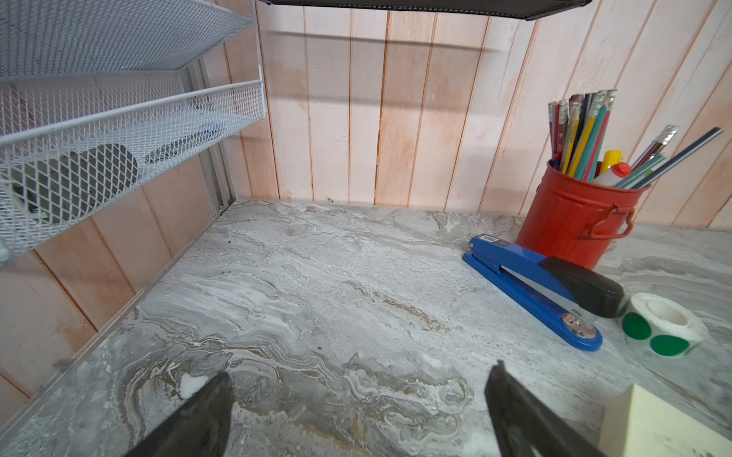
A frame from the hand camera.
1. What two moves in the plane at right angles to the fingers would put the TCP in line with the cream box seen at (653, 423) in cm? Return JSON. Count right and up as positive.
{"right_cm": 18.8, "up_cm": -8.6}
2. how far till the fingertips are even with the cream box seen at (653, 423)
[cm] Return JSON.
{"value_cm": 3.2}
